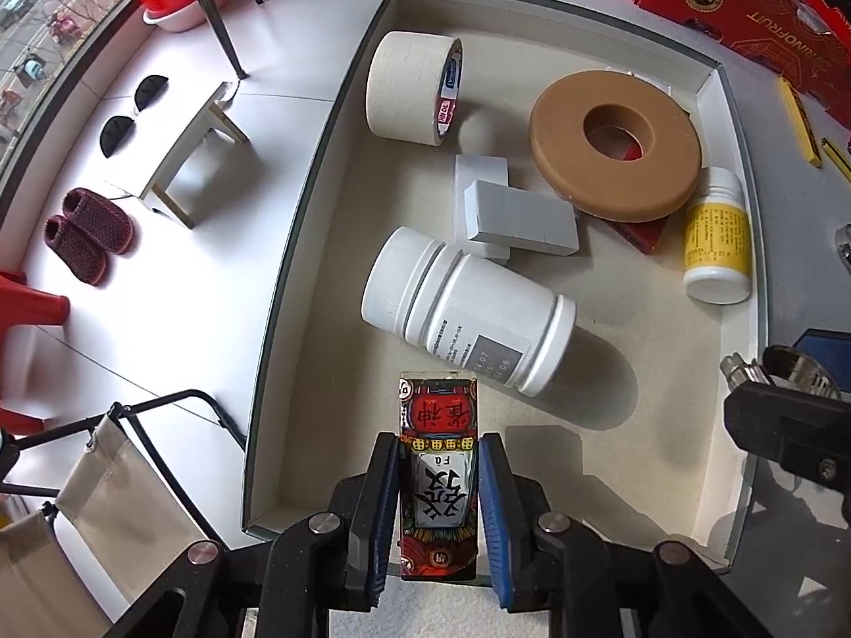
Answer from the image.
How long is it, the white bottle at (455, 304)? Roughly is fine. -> Roughly 7cm.
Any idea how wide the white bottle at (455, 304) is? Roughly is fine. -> Roughly 3cm.
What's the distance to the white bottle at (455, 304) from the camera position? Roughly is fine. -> Roughly 12cm.
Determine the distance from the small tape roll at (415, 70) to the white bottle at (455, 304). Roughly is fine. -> Roughly 9cm.
